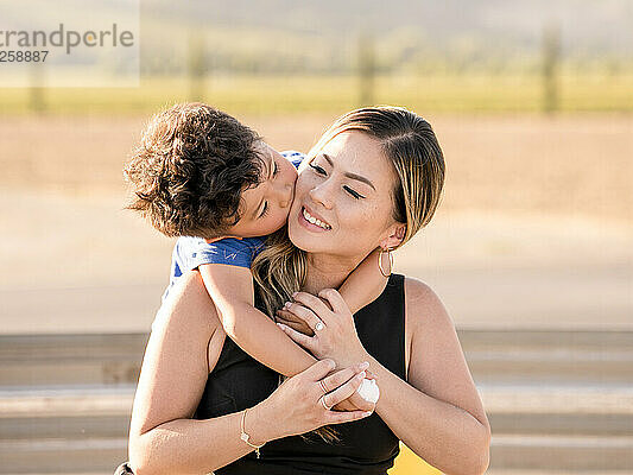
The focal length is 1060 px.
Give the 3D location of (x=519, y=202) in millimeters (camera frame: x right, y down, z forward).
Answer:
(2999, -517, 15709)

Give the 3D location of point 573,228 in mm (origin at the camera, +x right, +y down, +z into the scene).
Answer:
(3411, -118, 14147)

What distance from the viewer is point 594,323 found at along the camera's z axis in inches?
299

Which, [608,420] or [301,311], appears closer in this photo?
[301,311]

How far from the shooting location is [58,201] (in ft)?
52.5

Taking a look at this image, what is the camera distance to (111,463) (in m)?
3.35

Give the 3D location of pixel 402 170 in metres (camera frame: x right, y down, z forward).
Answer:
(0.15, -0.12, 1.86)

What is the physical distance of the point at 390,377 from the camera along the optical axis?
184cm

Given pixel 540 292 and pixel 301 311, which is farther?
pixel 540 292

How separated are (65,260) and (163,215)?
34.8 ft

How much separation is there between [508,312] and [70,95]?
23615 mm

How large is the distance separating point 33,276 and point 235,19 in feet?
170

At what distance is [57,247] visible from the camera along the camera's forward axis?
12783mm

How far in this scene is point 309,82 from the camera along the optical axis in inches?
1310

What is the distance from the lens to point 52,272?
11.1 m

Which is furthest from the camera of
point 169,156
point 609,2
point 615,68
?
point 609,2

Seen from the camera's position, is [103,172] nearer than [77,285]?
No

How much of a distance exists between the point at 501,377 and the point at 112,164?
52.8 ft

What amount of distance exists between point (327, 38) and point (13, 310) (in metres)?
33.4

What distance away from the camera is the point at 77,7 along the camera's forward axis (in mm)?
51100

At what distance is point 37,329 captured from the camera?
24.0 ft

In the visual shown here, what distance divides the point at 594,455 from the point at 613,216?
12047 millimetres

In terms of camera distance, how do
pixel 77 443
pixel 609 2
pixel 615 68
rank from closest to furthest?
pixel 77 443, pixel 615 68, pixel 609 2
